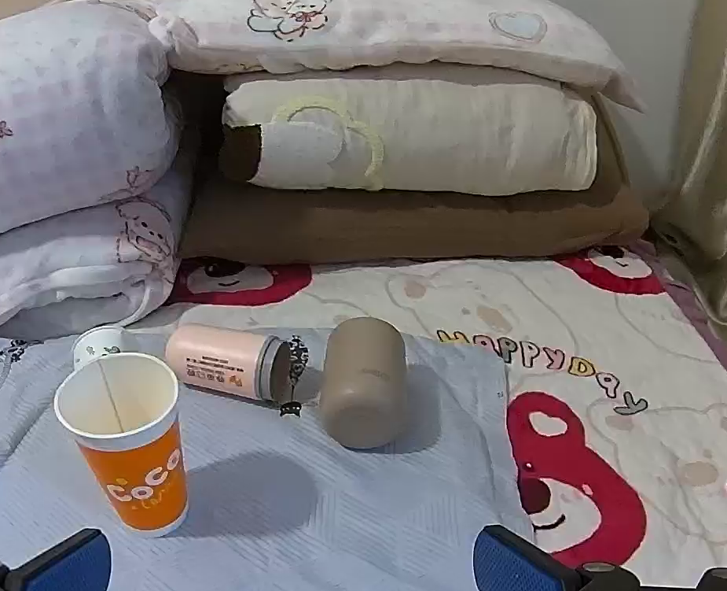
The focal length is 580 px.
Answer this for the image: the point at (346, 112) closer to the camera than the pink bottle seen at (223, 371)? Return a boolean. false
Answer this for the image: the point at (707, 244) closer to the camera than the point at (152, 389)? Return a boolean. false
Answer this for the image: the brown cup seen at (362, 393) closer to the camera than the point at (678, 158)? Return a boolean. true
Answer this for the image: the point at (649, 22) closer to the camera than the point at (571, 86)? Return a boolean. false
What is the depth value of the point at (271, 566)? 41.3 cm
In three-dimensional space, how far apart are the pink bottle seen at (223, 371) and the brown cup seen at (362, 393)? 14.0 cm
Estimate the distance that separates the point at (571, 86) and the point at (678, 158). 69.2 cm
The point at (346, 112) from the point at (707, 244), distance? 93.6 cm
